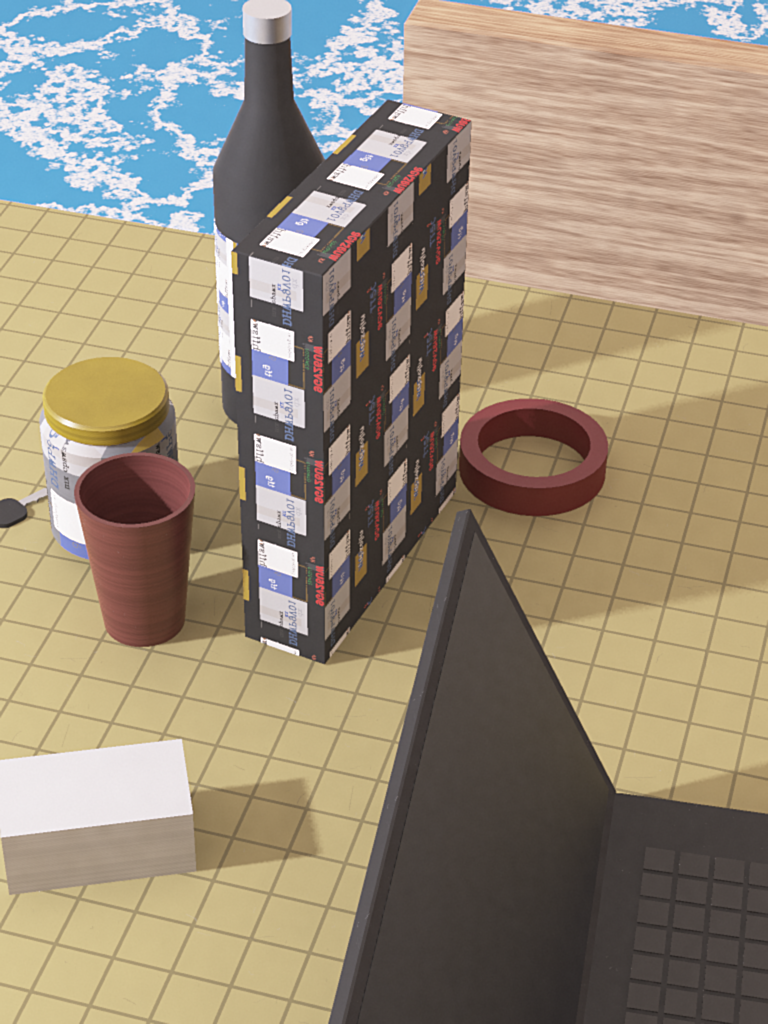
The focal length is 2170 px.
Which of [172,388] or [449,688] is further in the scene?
[172,388]

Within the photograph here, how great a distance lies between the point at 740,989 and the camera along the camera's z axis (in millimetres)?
1117

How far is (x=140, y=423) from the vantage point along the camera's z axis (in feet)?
4.357

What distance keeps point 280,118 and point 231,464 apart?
0.242 m

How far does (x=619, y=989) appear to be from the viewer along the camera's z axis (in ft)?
3.660

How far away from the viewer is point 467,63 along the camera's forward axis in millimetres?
2569

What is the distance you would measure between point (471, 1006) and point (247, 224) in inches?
23.58

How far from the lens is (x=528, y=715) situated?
112.5 centimetres

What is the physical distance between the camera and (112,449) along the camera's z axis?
1.331m

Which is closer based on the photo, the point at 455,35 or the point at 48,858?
the point at 48,858

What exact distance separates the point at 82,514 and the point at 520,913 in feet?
1.240

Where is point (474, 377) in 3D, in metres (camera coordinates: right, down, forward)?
(0.065, -0.096, 1.555)

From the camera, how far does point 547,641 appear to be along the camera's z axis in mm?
1338

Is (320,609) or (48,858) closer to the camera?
(48,858)

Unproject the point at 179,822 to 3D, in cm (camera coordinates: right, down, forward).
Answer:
(-11.0, 16.7, 116.3)

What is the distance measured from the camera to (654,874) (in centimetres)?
117.5

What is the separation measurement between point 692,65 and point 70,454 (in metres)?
1.365
